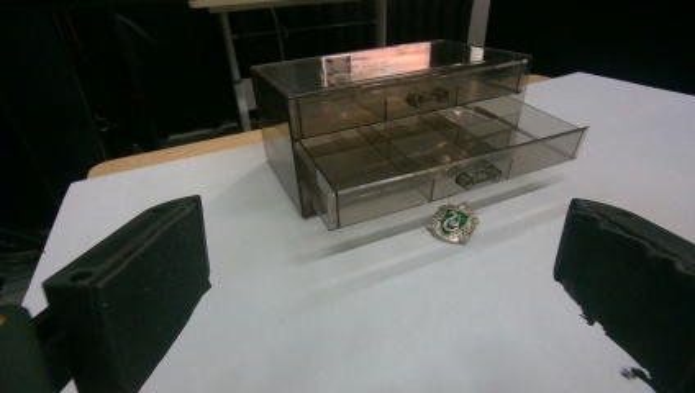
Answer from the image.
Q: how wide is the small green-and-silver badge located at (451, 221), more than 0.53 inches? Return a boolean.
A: True
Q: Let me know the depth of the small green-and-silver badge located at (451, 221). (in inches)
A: Approx. 11.0 inches
